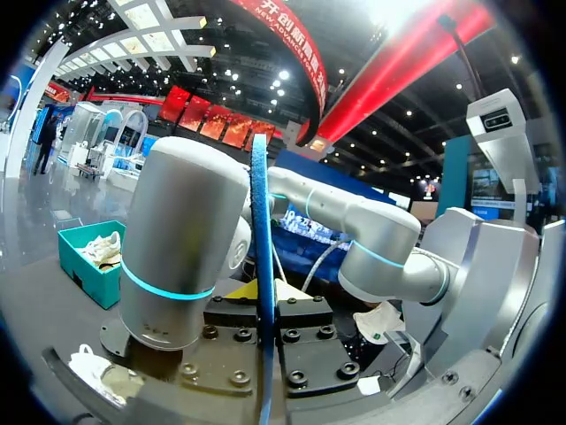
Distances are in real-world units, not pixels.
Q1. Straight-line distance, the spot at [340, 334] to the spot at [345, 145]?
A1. about 23.8ft

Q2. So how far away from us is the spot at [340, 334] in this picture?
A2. about 6.2ft

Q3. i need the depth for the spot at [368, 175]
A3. about 24.7ft

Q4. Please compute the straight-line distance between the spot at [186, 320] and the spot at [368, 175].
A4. about 28.4ft

